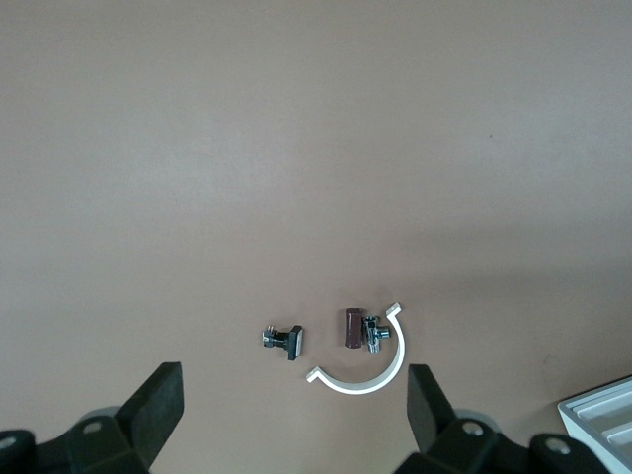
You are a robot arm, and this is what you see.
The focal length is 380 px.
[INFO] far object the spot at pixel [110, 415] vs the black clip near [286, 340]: The black clip near [286, 340]
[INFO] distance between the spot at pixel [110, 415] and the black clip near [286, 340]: 53 centimeters
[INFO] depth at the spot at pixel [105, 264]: 65 centimeters
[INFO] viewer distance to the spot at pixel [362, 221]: 62 centimeters
